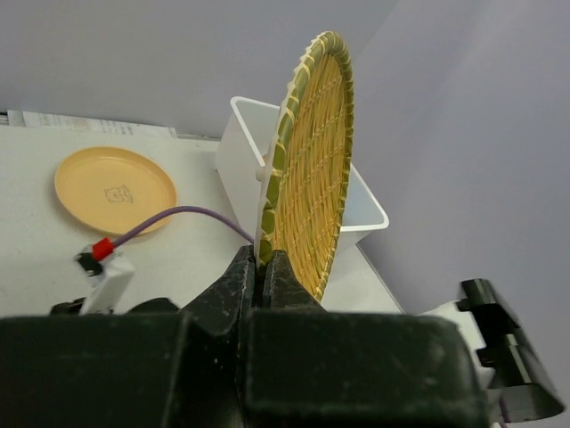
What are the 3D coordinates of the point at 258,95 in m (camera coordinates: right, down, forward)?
(-0.050, -0.309, 0.888)

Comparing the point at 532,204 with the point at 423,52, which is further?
the point at 423,52

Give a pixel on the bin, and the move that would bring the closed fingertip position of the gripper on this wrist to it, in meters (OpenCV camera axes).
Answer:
(238, 146), offset (-0.072, -0.153, 0.526)

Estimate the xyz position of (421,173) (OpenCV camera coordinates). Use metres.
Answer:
(0.343, -0.105, 0.833)

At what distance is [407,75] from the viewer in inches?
32.86

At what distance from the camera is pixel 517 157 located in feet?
2.259

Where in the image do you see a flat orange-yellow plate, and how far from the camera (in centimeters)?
(115, 189), 61.7 centimeters

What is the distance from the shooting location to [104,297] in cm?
35.1

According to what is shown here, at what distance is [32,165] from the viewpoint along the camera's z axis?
567 millimetres

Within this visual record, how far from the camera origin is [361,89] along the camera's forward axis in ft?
3.039

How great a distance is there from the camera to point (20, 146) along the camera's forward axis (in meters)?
0.579

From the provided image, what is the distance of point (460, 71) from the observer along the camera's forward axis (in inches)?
29.55

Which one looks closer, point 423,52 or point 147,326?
point 147,326

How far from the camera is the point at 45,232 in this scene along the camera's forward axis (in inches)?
20.09

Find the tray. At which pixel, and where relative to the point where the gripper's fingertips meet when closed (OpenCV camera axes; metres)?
(307, 168), offset (0.022, -0.044, 0.051)

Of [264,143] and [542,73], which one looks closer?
[542,73]

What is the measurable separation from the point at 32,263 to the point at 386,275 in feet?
2.537

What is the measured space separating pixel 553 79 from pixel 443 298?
1.623 ft

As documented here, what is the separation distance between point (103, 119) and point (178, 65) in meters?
0.195

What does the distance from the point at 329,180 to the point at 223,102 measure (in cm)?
67.6
